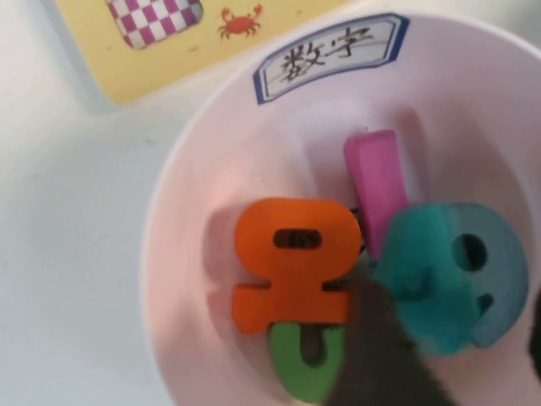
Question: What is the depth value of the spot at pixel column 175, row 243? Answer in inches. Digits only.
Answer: 5.2

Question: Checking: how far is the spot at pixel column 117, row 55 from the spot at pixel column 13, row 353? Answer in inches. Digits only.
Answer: 3.8

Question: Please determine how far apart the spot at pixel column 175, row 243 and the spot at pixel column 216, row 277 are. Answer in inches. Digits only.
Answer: 1.1

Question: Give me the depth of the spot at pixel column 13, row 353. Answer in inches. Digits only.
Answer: 6.2

